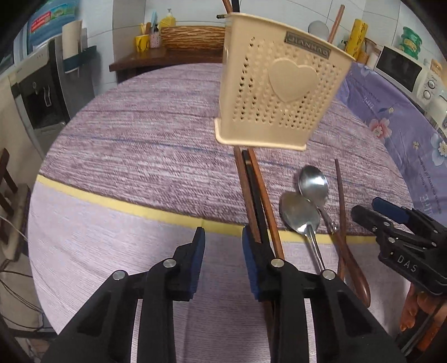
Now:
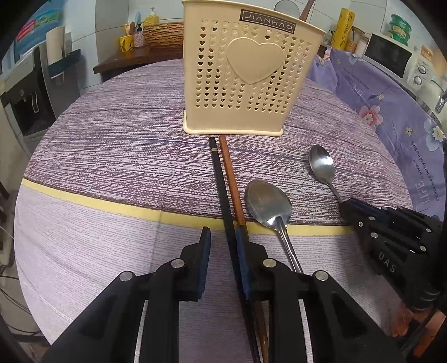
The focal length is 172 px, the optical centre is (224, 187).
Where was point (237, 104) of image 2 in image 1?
[270, 119]
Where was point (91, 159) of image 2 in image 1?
[120, 161]
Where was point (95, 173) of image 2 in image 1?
[127, 177]
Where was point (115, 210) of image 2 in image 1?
[152, 216]
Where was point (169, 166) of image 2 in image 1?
[206, 174]
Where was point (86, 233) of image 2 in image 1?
[120, 238]
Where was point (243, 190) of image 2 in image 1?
[276, 202]
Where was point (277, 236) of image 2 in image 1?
[305, 243]
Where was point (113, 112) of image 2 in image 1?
[139, 114]
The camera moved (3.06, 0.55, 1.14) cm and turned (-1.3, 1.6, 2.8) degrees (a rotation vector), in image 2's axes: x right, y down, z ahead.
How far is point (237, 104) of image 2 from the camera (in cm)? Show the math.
Same point in image 1: (270, 119)
Lens distortion: too large to triangulate
Estimated depth: about 17.1 cm
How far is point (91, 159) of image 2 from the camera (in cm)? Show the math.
Same point in image 1: (120, 161)
Lens distortion: too large to triangulate
Estimated depth: about 15.6 cm
